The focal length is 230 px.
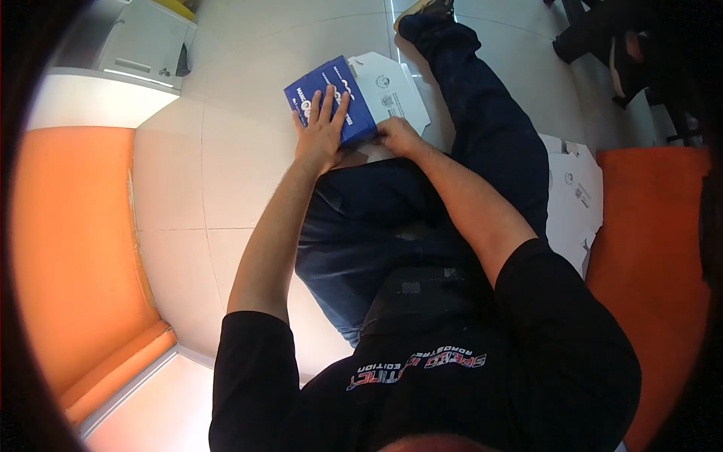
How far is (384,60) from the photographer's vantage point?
1.501 feet

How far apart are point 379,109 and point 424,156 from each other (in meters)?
0.20

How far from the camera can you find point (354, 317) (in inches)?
16.50

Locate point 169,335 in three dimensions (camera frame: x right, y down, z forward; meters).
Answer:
(-1.090, 0.591, 0.818)

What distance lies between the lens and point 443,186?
0.36 meters

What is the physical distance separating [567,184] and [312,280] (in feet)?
2.25

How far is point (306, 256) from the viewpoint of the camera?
41.7 centimetres

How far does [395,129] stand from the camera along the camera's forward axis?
42.5 centimetres

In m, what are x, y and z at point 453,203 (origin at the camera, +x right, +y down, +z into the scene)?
(0.133, -0.038, 0.335)

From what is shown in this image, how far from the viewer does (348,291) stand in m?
0.41

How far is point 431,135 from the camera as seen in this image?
48.8 centimetres

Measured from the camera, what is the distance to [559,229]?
0.47 metres

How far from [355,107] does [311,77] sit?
0.12m

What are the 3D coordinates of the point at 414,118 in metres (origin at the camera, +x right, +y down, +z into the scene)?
(0.113, -0.257, 0.488)

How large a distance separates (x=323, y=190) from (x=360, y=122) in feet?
0.47

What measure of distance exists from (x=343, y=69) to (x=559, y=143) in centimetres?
58.5

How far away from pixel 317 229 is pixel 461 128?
32.7 centimetres

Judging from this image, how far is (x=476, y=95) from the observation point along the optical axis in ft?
1.14
